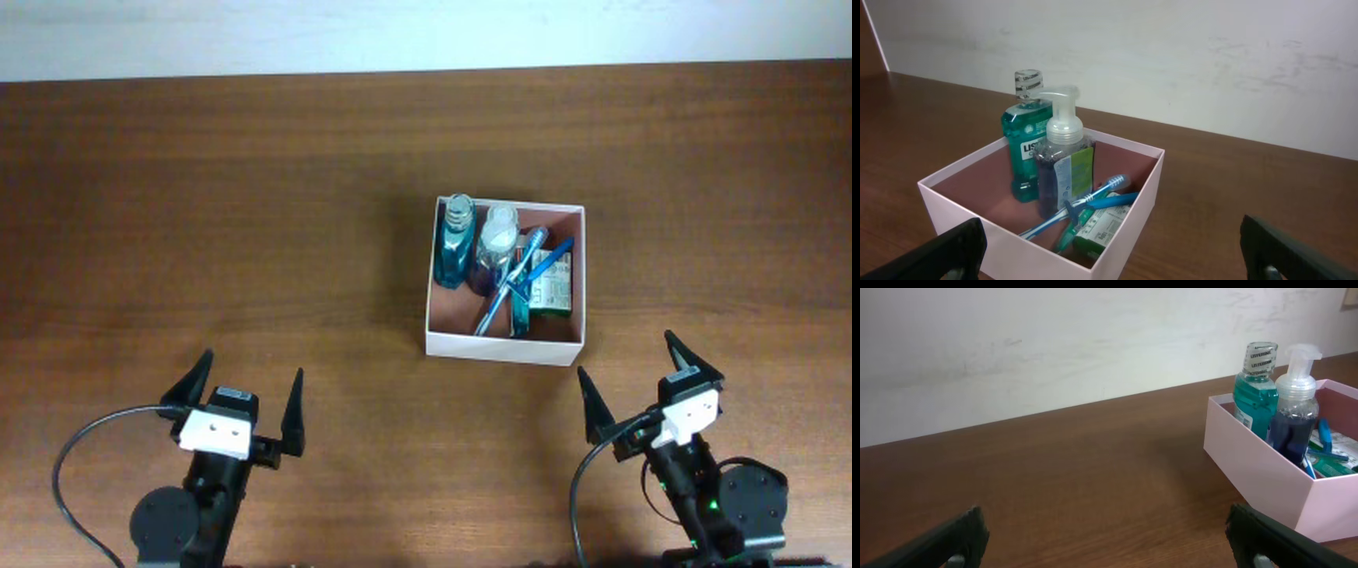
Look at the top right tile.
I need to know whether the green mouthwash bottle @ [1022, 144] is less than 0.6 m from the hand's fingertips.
yes
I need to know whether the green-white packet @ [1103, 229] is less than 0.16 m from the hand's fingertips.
no
